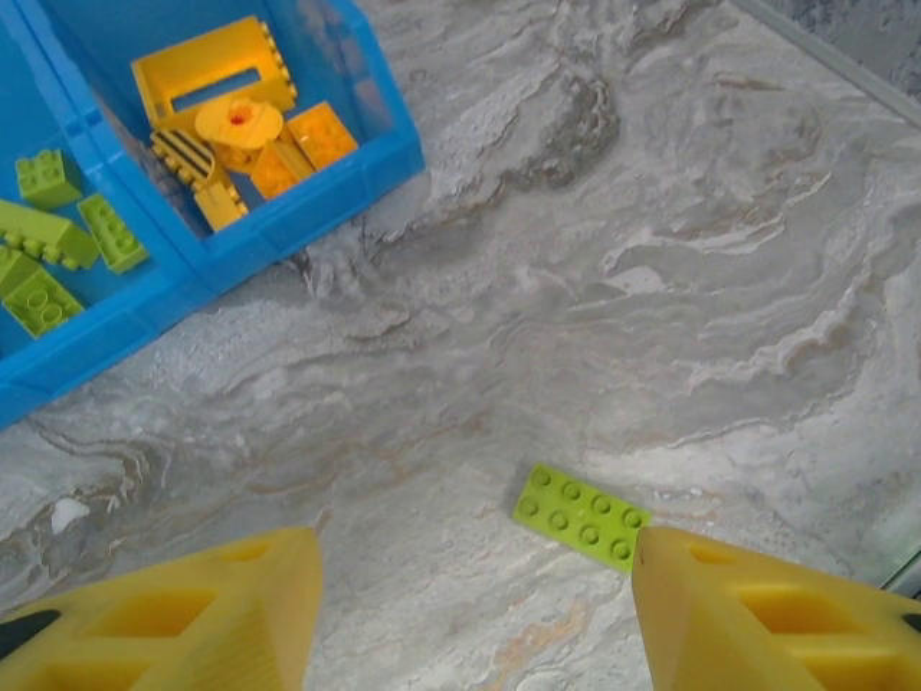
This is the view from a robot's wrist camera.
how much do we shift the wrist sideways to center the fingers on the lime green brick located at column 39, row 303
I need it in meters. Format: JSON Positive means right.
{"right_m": -0.271}

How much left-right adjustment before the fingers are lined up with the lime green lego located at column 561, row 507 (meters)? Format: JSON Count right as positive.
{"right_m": 0.044}

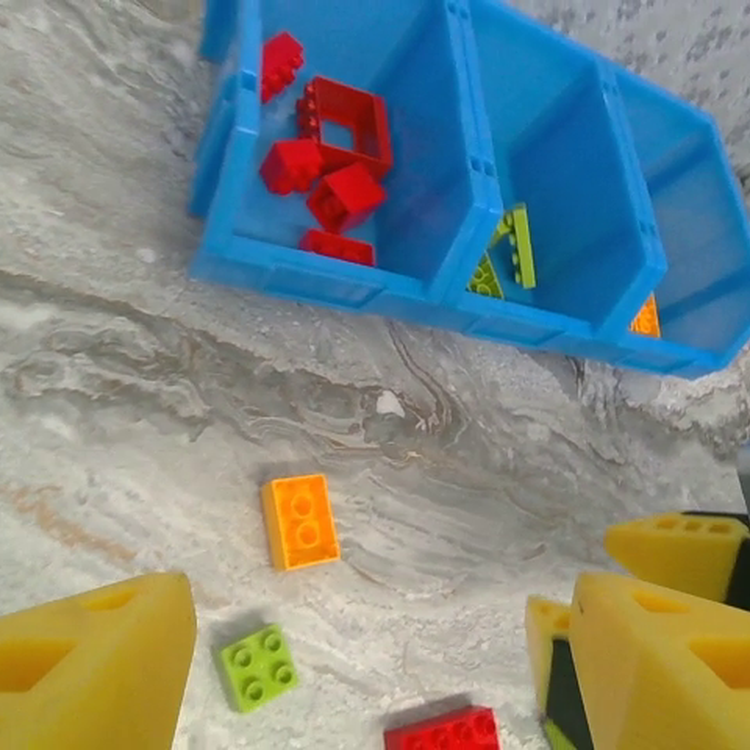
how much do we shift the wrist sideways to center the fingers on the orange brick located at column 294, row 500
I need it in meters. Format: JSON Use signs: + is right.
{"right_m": -0.047}

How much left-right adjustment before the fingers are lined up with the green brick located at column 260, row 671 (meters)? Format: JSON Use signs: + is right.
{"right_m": -0.058}

